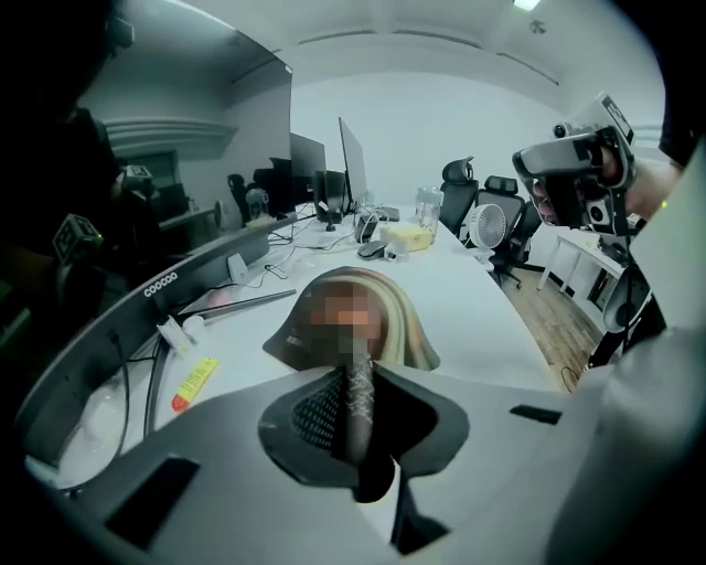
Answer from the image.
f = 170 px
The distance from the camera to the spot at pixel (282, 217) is 0.325 m.
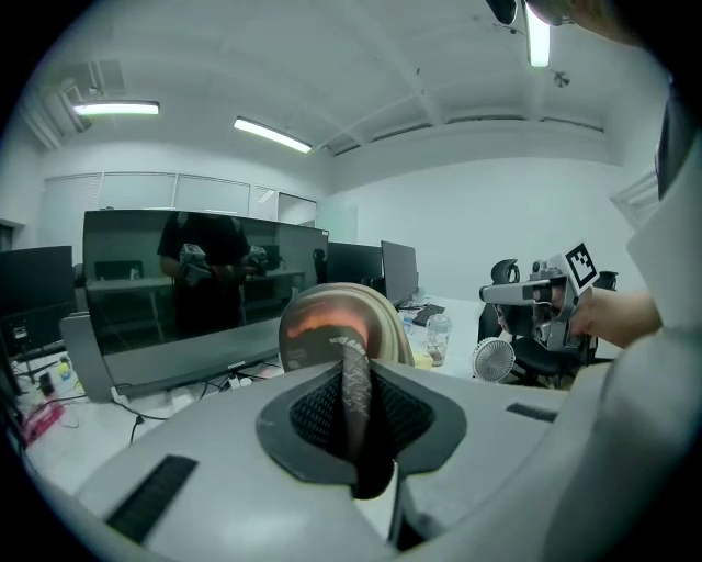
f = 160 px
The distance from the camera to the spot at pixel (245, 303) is 0.354 m.
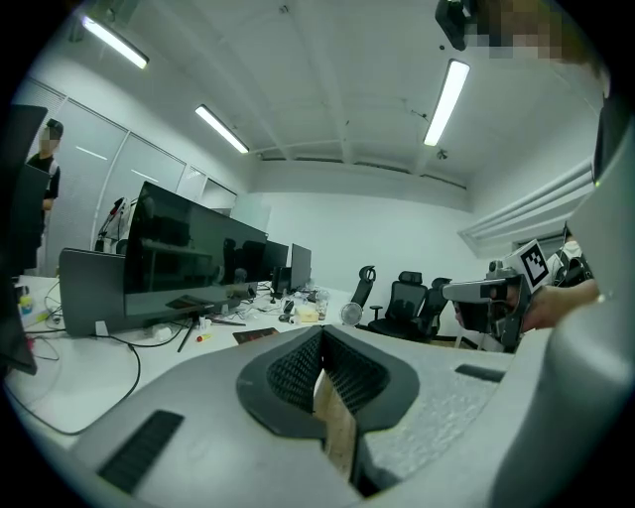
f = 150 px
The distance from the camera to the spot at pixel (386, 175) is 2.807 m.
